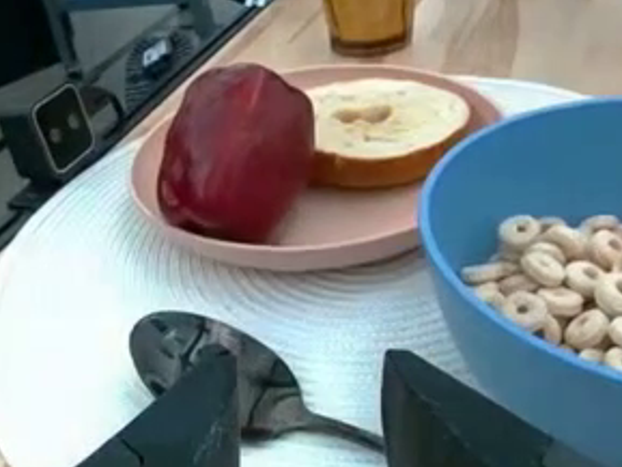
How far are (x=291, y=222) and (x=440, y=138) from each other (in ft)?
0.287

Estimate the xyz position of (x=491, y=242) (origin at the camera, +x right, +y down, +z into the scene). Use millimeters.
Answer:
(64, 3, 260)

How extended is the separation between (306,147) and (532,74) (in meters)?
0.241

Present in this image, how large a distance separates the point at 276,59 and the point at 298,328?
1.066ft

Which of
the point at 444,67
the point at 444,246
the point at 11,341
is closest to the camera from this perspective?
the point at 444,246

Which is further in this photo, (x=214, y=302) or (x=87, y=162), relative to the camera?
(x=87, y=162)

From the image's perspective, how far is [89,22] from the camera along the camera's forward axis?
128.10 inches

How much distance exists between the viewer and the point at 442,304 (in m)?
0.206

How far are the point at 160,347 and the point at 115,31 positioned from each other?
3.340 meters

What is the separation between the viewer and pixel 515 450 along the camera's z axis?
0.073 m

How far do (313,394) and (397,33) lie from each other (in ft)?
1.204

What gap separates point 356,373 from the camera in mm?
272

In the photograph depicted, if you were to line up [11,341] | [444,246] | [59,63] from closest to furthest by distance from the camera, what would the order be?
1. [444,246]
2. [11,341]
3. [59,63]

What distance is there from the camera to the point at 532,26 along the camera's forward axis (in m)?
0.572

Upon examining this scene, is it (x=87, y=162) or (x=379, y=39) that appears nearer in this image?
(x=87, y=162)

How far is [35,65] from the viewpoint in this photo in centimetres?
329.6

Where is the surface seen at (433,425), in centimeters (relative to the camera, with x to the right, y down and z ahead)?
(1.5, 2.3, 8.5)

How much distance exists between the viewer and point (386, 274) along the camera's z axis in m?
0.317

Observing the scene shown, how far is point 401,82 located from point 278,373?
0.771ft

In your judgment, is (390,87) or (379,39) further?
(379,39)

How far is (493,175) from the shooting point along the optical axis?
10.21 inches

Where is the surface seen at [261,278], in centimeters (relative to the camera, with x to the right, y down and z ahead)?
(-2.4, 2.1, 32.3)

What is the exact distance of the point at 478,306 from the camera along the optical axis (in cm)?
18.3
